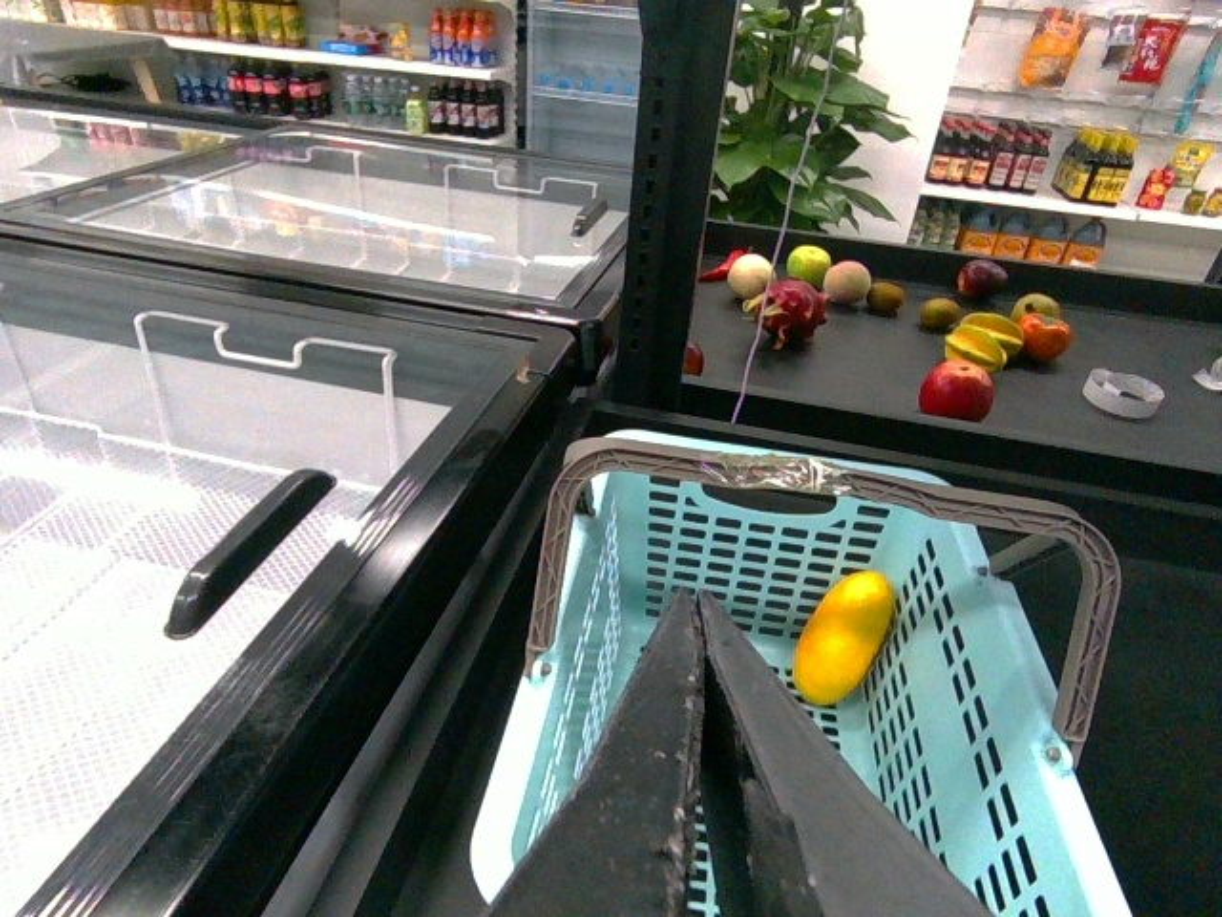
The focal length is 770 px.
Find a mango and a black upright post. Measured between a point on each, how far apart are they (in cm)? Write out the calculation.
Mango: pixel (846, 633), depth ≈ 60.8 cm
Black upright post: pixel (674, 193), depth ≈ 78.7 cm
Gap in the image plane ≈ 43.3 cm
Depth gap = 78.7 − 60.8 = 17.9 cm
Total distance = √(gap in the image plane² + depth gap²) = √(43.3² + 17.9²) = 46.9 cm
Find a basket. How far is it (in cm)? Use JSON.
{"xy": [991, 763], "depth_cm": 42.8}
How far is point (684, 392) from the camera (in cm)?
99.1
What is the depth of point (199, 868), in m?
0.35
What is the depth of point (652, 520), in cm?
65.4
